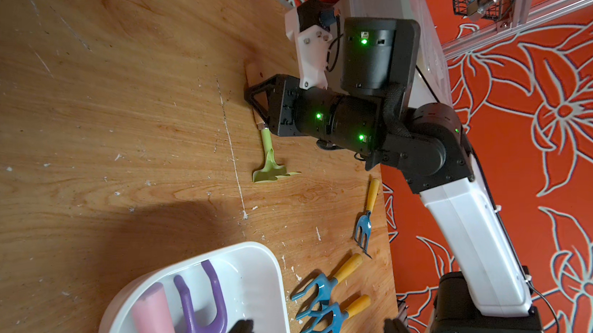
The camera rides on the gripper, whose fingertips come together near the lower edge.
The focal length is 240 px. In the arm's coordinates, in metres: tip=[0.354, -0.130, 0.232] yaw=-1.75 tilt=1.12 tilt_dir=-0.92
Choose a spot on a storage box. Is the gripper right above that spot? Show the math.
Storage box: at (266, 302)
Going straight down, the gripper lands at: (140, 295)
Gap right in the image ≈ 0.137 m
Gap up in the image ≈ -0.021 m
Image right, in the arm's axes = (cos(yaw), sin(yaw)) = (cos(-1.75), sin(-1.75)) = (-0.178, -0.984)
Image up, in the arm's axes = (-sin(yaw), cos(yaw)) = (0.984, -0.178)
Move = gap right × image right + gap up × image up = 0.137 × (-0.178, -0.984) + (-0.021) × (0.984, -0.178) = (-0.045, -0.131) m
Target = tip + move = (0.354, -0.130) + (-0.045, -0.131) = (0.309, -0.261) m
Distance to move = √((-0.045)² + (-0.131)²) = 0.139 m
Lined up (within 0.02 m)? 0.139 ≥ 0.02, so no
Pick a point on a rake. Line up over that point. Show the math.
Rake: at (271, 167)
Going straight down, the gripper lands at: (140, 295)
Gap right in the image ≈ 0.164 m
Gap up in the image ≈ 0.158 m
Image right, in the arm's axes = (cos(yaw), sin(yaw)) = (cos(-1.75), sin(-1.75)) = (-0.178, -0.984)
Image up, in the arm's axes = (-sin(yaw), cos(yaw)) = (0.984, -0.178)
Move = gap right × image right + gap up × image up = 0.164 × (-0.178, -0.984) + 0.158 × (0.984, -0.178) = (0.126, -0.190) m
Target = tip + move = (0.354, -0.130) + (0.126, -0.190) = (0.480, -0.320) m
Distance to move = √(0.126² + (-0.190)²) = 0.228 m
Lined up before the move (within 0.02 m)? 0.228 ≥ 0.02, so no
